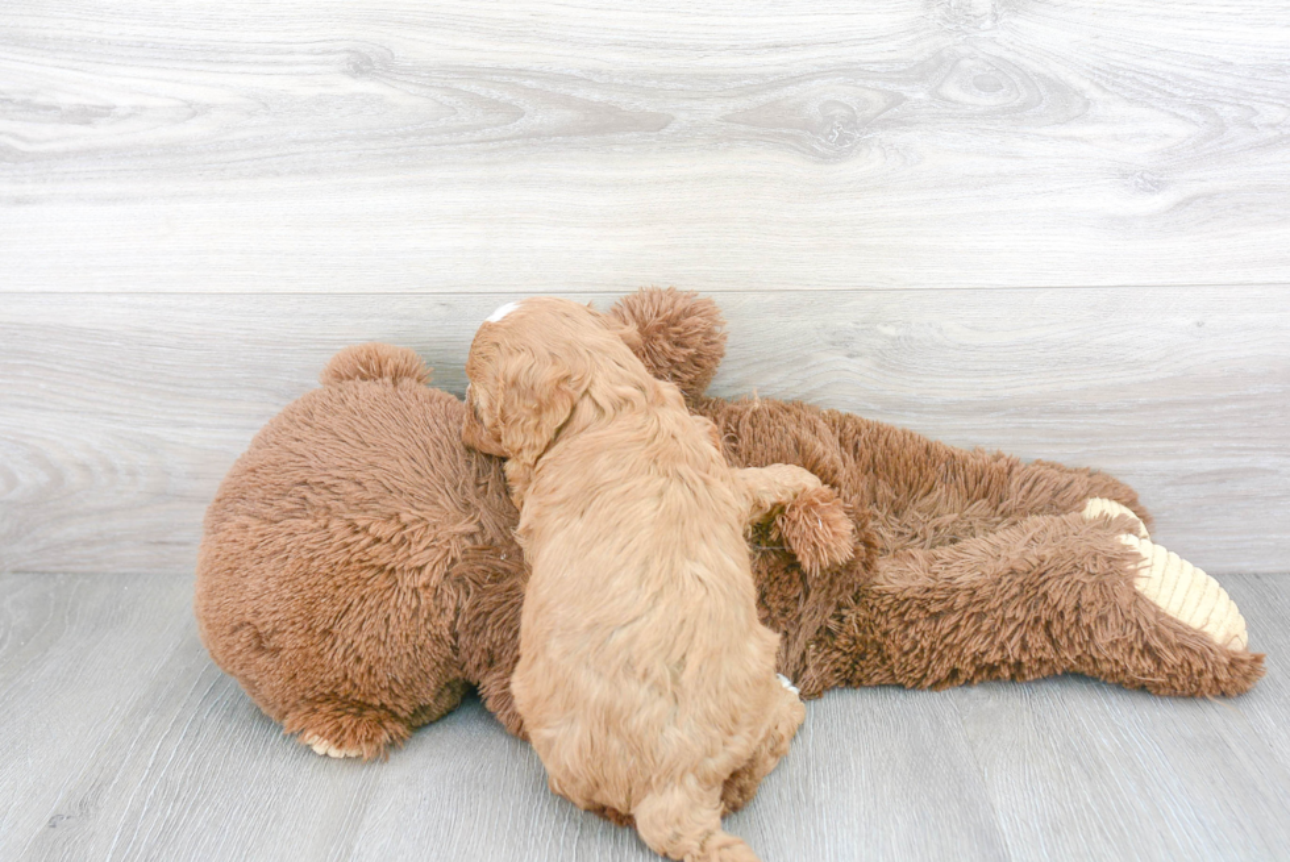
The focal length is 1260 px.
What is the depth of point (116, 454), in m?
0.897
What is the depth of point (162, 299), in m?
0.851
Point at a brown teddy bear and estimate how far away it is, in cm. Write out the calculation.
Location: (851, 581)
Opposite edges: (203, 541), (1230, 604)
Size in pixels = √((1230 − 203)² + (604 − 541)²) = 1029 px
True size ≈ 62.0 cm
Distance from the camera = focal length × true size / size in pixels = 1260 × 62.0 / 1029 = 75.9 cm
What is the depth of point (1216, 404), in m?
0.851
